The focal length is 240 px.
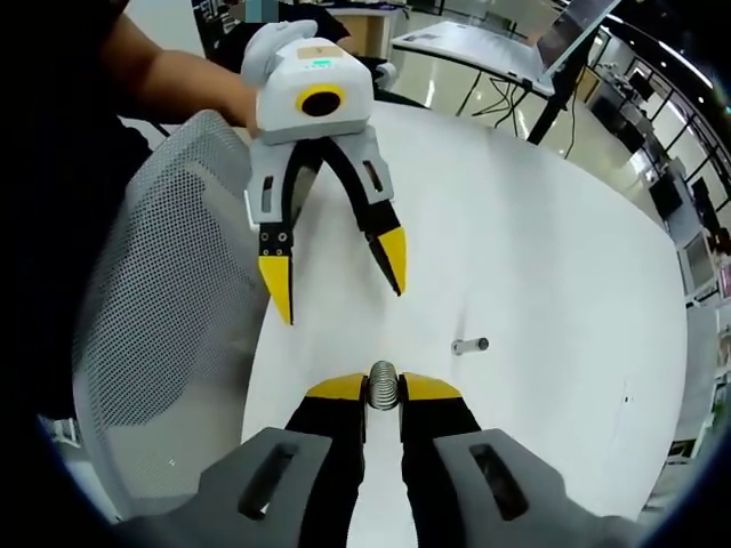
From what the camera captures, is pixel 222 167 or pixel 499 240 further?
pixel 499 240

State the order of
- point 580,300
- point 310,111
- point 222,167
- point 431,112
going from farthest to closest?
point 431,112, point 580,300, point 222,167, point 310,111

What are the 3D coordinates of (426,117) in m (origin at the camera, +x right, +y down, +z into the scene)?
(0.093, -0.277, 0.373)

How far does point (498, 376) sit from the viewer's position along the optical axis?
8.77 inches

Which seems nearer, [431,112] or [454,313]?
[454,313]

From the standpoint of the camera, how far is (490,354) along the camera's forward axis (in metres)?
0.23

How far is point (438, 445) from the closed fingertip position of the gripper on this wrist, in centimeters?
7.8

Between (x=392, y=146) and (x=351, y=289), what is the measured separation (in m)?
0.23

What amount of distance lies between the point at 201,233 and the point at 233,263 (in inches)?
2.30

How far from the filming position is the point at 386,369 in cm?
11.8

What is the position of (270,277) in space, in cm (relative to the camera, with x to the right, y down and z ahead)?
(-6.8, 0.6, 14.7)

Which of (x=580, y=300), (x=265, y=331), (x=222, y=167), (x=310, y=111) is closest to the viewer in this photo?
(x=310, y=111)

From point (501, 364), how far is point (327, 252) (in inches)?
9.20

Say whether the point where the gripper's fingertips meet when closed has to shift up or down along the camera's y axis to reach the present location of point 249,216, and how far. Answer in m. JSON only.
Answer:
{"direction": "up", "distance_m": 0.097}

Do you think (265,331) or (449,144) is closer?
(265,331)

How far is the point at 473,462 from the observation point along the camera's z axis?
42 millimetres

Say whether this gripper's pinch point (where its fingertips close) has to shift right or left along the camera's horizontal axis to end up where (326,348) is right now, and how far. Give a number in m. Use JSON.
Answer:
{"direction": "left", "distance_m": 0.053}

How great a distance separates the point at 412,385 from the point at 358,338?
144mm

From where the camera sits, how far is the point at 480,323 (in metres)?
0.24

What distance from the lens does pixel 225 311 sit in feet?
0.79

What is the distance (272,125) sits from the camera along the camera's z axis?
11.9 cm

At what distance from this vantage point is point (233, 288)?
0.822ft

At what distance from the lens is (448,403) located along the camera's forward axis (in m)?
0.07

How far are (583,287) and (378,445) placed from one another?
0.35m

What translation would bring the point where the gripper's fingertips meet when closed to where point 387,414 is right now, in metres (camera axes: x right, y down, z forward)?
(0.008, 0.082, 0.081)

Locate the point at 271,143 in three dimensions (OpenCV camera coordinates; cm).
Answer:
(-7.2, -8.6, 14.0)

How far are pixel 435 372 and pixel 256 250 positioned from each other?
0.25 metres
